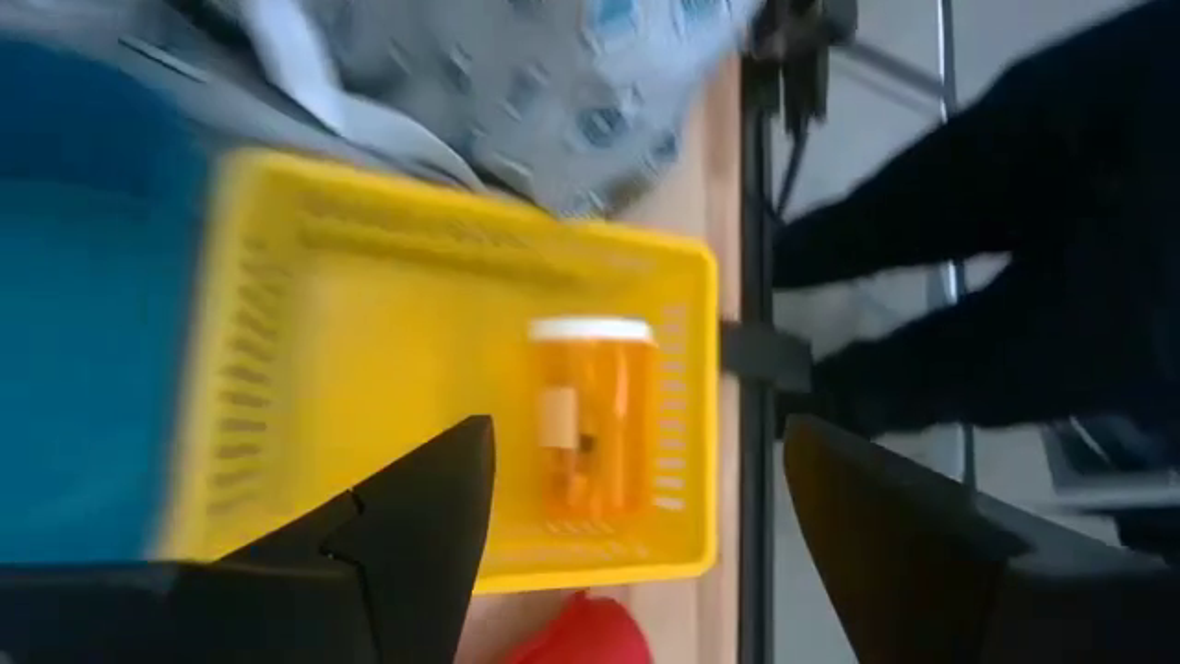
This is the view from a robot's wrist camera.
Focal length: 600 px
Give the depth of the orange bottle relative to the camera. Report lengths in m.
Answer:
0.211 meters.
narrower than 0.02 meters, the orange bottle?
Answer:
No.
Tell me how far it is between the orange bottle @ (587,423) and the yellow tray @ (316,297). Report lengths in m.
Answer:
0.103 meters.
